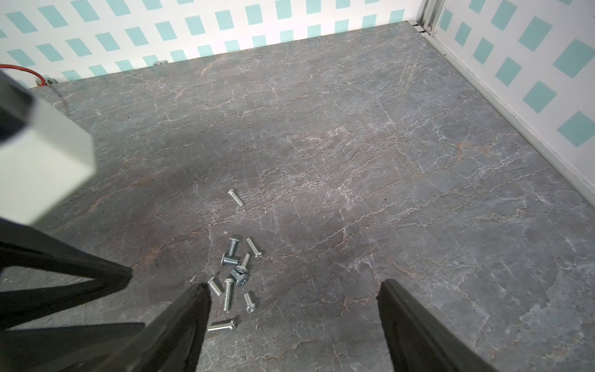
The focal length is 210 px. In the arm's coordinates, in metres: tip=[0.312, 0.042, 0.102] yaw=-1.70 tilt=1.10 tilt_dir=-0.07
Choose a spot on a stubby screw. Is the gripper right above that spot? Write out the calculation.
Stubby screw: at (232, 194)
Going straight down, the gripper lands at: (306, 319)
Error right in the picture ≈ -0.079 m
Error up in the picture ≈ 0.111 m
Picture right, in the arm's axes = (cos(yaw), sin(yaw)) = (cos(-1.70), sin(-1.70)) = (-0.129, -0.992)
Picture up, in the arm's axes = (-sin(yaw), cos(yaw)) = (0.992, -0.129)
Move = error right × picture right + error up × picture up = -0.079 × (-0.129, -0.992) + 0.111 × (0.992, -0.129) = (0.120, 0.064) m
Goal = tip + move = (0.312, 0.042) + (0.120, 0.064) = (0.432, 0.106) m
Distance to move = √(0.120² + 0.064²) = 0.136 m
Lined up (within 0.02 m)? 0.136 ≥ 0.02, so no
